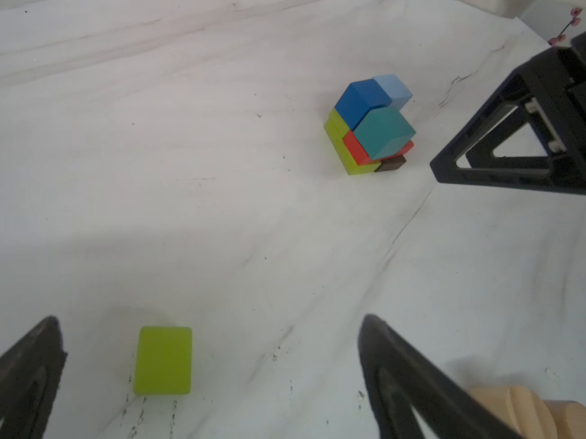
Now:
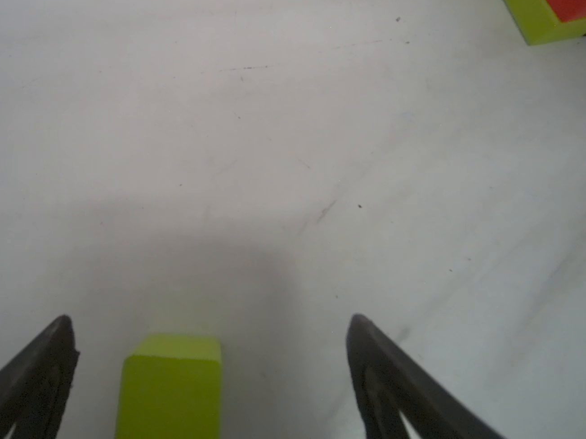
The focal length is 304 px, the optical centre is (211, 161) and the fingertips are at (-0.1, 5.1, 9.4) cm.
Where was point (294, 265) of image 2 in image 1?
[230, 291]
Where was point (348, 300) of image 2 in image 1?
[260, 311]
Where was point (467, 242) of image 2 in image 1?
[321, 278]
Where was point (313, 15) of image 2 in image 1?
[238, 152]
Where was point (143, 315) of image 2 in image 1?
[137, 319]
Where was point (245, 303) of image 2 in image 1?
[202, 312]
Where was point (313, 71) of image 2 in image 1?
[239, 182]
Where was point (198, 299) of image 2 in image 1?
[174, 309]
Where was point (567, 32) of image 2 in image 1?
[363, 170]
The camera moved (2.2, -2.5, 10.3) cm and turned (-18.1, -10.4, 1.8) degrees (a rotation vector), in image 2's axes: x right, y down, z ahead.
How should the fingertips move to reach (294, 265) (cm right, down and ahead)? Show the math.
In image 1: (230, 291)
Lens distortion: small
Without the rotation = (230, 291) rotated by (18.1, 10.4, -1.8) degrees = (286, 188)
Parallax in y = 188 − 265 = -77 px
Pixels from centre = 188 − 161 = 27 px
Depth = (focal length × move down − pixels from centre × move ahead) / parallax = (304 × (-2.5) − 27 × 10.3) / (-77) = (-760 − 278.1) / (-77) = -1038.1 / (-77) = 13.5 cm
Right of the camera ≈ 3.7 cm
Down from the camera ≈ 4.3 cm
Offset = (right, down, depth) − fingertips = (3.7, 4.3, 13.5) − (-0.1, 5.1, 9.4) = (3.8, -0.8, 4.1) cm
Between the fingers? no
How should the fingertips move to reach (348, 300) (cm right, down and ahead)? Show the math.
In image 1: (260, 311)
Lens distortion: small
Without the rotation = (260, 311) rotated by (18.1, 10.4, -1.8) degrees = (315, 206)
Parallax in y = 206 − 300 = -94 px
Pixels from centre = 206 − 161 = 45 px
Depth = (focal length × move down − pixels from centre × move ahead) / parallax = (304 × (-2.5) − 45 × 10.3) / (-94) = (-760 − 463.5) / (-94) = -1223.5 / (-94) = 13.0 cm
Right of the camera ≈ 5.9 cm
Down from the camera ≈ 5.6 cm
Offset = (right, down, depth) − fingertips = (5.9, 5.6, 13.0) − (-0.1, 5.1, 9.4) = (6.0, 0.5, 3.6) cm
Between the fingers? no
